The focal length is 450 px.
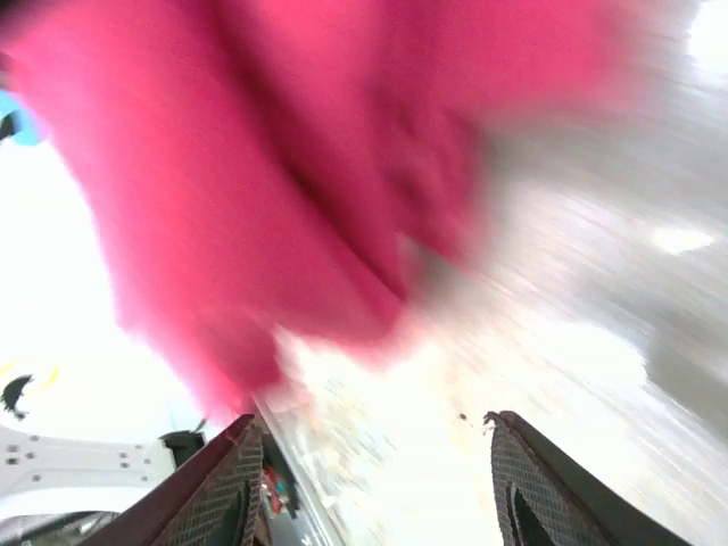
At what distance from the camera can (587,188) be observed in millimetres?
89

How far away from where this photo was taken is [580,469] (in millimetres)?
67

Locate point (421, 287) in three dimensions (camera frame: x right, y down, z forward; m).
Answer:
(0.018, 0.004, 0.155)

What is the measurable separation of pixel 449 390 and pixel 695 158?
0.107 meters

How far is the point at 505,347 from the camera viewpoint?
12.4 centimetres

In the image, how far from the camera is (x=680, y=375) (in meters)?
0.082

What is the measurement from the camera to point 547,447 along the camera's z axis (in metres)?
0.074

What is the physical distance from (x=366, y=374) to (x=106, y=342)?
0.681 m

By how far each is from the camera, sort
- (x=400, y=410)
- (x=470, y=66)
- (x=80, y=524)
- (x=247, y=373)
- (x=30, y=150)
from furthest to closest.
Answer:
(x=80, y=524) > (x=30, y=150) > (x=400, y=410) > (x=247, y=373) > (x=470, y=66)

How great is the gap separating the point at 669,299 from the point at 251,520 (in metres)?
0.088

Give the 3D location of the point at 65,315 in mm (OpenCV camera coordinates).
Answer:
(-477, 65, 696)

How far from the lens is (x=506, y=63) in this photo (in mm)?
94

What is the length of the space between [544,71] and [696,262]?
1.81 inches

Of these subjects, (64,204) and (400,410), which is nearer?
(400,410)

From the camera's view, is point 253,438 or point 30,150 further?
point 30,150

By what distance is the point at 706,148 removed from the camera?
6.9 centimetres

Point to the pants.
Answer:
[229,171]

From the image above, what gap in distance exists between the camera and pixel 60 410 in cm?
74.0
